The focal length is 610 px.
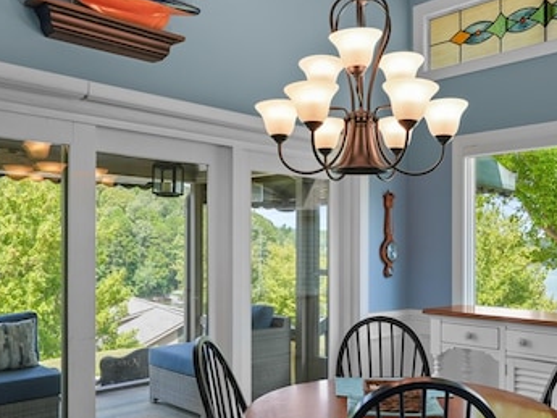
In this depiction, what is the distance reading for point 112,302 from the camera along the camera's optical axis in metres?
2.95

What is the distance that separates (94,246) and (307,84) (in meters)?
1.36

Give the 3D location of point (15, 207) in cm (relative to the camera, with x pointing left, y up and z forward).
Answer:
(111, 0, 265)

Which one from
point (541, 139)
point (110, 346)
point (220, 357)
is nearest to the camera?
point (220, 357)

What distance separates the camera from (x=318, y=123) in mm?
2055

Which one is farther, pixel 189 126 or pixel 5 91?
pixel 189 126

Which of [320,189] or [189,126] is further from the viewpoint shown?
[320,189]

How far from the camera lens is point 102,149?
2922mm

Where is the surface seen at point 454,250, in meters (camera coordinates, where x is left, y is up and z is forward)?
(-1.21, -0.29, 4.08)

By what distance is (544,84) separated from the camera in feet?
12.0

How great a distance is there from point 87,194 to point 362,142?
1354mm

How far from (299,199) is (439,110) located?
1.77 metres

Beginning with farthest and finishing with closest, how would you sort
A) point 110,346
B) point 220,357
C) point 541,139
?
point 541,139
point 110,346
point 220,357

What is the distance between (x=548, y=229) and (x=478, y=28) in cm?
142

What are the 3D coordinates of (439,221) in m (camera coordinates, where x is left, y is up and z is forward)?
(-1.14, -0.09, 4.21)

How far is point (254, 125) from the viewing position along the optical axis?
3.42 meters

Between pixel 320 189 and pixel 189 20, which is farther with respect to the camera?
pixel 320 189

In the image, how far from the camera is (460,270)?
405 cm

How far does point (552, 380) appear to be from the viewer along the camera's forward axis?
2356 millimetres

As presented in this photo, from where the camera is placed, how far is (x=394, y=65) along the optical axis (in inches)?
83.8

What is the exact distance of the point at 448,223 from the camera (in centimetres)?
416

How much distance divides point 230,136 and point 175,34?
2.02 feet

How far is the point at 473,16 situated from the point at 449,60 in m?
0.31
